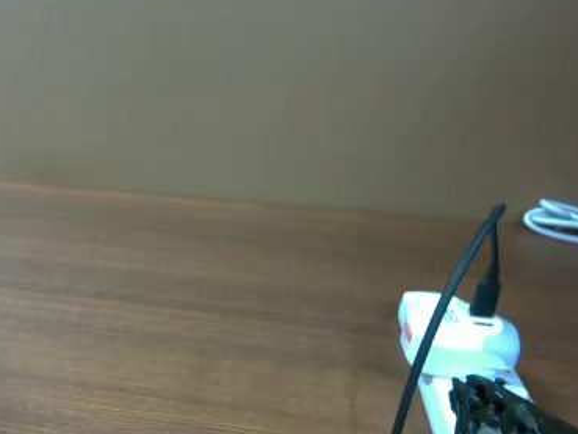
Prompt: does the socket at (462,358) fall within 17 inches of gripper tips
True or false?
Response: true

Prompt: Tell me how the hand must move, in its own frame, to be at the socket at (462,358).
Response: right by 6.2 inches, down by 5.7 inches, forward by 7.2 inches

